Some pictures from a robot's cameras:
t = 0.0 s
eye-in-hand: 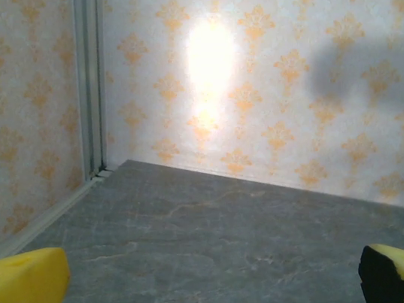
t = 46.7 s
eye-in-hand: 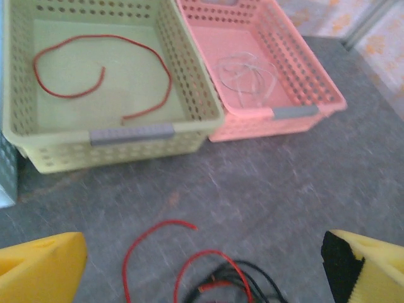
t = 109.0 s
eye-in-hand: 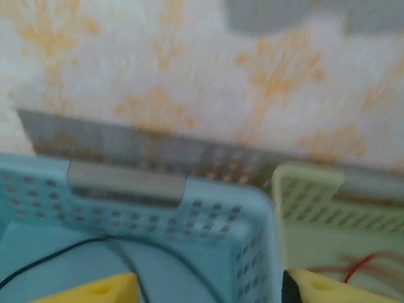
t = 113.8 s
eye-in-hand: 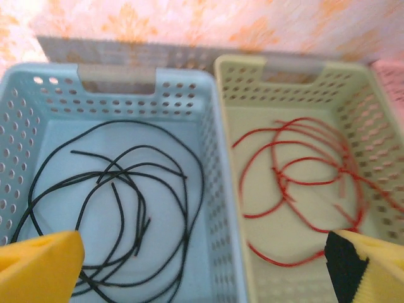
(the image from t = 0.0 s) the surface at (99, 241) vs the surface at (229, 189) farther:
surface at (229, 189)
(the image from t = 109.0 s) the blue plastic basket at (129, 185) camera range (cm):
22.4
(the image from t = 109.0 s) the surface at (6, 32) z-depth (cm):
19.2
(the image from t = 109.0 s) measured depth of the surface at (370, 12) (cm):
17.4
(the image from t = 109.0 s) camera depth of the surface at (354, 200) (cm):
28.2
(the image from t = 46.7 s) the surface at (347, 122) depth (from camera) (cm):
48.7
